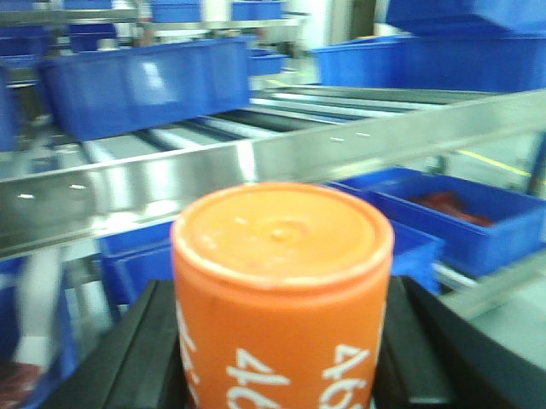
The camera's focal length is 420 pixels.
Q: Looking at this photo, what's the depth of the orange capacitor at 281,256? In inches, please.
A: From where the picture was taken, the orange capacitor at 281,256 is about 3.1 inches away.
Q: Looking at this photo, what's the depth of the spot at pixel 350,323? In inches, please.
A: From where the picture was taken, the spot at pixel 350,323 is about 2.8 inches away.
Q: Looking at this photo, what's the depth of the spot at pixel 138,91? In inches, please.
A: From where the picture was taken, the spot at pixel 138,91 is about 37.2 inches away.
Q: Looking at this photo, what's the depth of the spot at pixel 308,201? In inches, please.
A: From where the picture was taken, the spot at pixel 308,201 is about 3.9 inches away.
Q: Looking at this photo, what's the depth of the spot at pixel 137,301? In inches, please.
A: From where the picture was taken, the spot at pixel 137,301 is about 4.0 inches away.
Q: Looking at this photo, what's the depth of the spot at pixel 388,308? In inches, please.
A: From where the picture was taken, the spot at pixel 388,308 is about 3.8 inches away.
